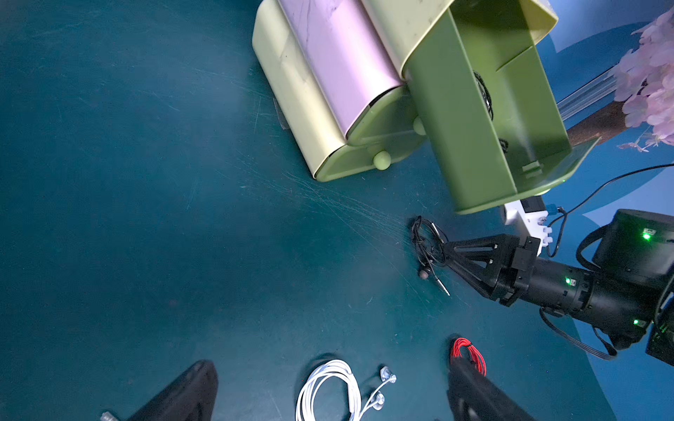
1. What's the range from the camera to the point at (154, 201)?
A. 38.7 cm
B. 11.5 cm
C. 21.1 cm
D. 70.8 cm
C.
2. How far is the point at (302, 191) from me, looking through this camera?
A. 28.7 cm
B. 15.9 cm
A.
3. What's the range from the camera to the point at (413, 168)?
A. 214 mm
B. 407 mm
B.
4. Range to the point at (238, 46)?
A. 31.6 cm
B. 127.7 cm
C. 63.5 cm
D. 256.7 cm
A.
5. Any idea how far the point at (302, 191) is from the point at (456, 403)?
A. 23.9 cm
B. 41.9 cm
A.
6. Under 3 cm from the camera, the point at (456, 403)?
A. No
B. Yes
A.
